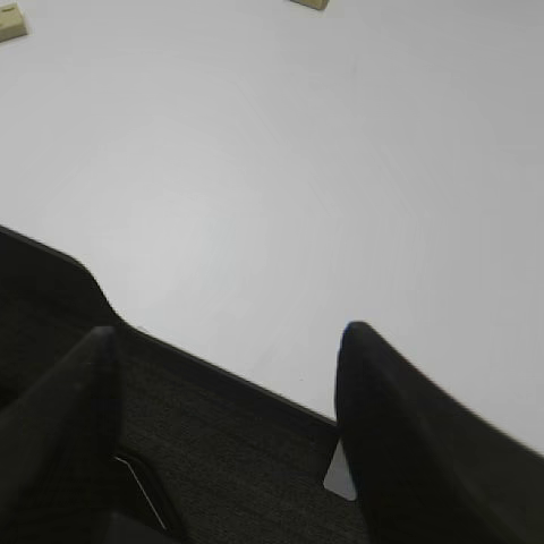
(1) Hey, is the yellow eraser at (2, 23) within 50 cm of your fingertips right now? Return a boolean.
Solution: True
